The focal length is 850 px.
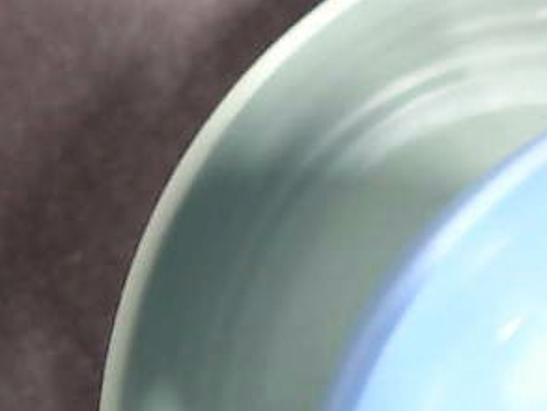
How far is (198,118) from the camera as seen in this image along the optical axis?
17.0cm

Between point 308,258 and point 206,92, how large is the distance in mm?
39

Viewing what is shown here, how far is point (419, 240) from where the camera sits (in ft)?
0.38

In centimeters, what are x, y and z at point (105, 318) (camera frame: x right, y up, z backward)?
(-3.2, -2.1, -16.1)

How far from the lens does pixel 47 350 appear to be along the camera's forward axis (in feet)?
0.52

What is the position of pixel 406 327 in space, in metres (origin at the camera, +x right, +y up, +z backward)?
(0.024, -0.022, -0.149)

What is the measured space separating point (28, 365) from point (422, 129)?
0.09 meters

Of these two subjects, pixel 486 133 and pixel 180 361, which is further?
pixel 486 133

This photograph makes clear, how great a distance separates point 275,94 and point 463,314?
53 millimetres

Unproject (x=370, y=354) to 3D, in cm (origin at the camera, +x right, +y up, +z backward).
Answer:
(1.2, -1.9, -10.7)

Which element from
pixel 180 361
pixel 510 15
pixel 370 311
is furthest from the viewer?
pixel 510 15

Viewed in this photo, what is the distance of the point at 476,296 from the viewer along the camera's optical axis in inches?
6.09

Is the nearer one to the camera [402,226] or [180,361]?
[180,361]

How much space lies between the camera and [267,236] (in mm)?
158

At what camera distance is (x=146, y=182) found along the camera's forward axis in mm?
166

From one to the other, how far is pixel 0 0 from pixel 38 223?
42mm

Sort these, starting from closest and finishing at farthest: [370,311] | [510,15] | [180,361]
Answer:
[370,311]
[180,361]
[510,15]

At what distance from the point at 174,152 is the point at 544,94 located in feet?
0.25

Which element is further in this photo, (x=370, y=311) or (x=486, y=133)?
(x=486, y=133)

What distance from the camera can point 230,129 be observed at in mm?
148

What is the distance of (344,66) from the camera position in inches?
6.23

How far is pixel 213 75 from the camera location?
0.17 meters

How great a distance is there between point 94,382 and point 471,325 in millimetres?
72
